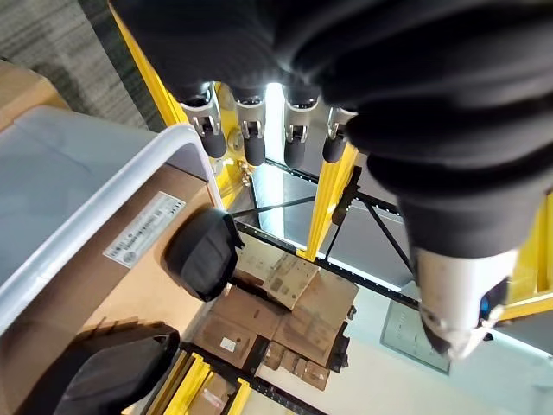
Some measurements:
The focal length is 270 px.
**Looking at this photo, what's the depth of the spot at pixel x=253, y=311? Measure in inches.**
83.5 inches

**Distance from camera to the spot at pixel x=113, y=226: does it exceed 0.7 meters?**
nope

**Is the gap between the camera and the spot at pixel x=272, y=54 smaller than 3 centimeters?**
nope

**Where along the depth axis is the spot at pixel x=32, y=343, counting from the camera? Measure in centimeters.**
31.3 centimeters

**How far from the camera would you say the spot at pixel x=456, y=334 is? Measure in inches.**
5.0 inches

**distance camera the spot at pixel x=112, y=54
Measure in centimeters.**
74.0 centimeters

